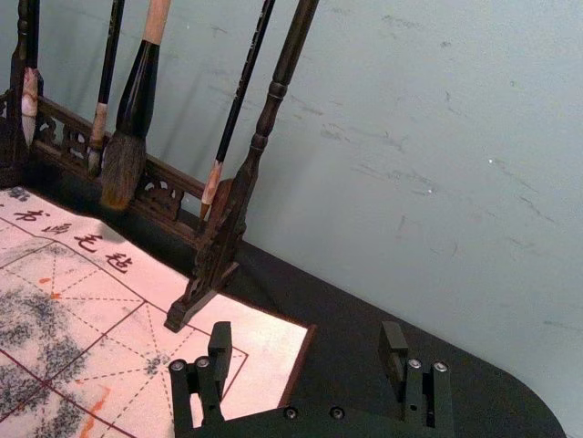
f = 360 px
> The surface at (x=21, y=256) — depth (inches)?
11.7 inches
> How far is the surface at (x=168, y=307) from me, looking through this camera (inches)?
12.4 inches
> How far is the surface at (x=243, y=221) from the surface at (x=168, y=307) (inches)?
3.9 inches
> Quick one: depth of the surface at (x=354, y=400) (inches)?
11.7 inches
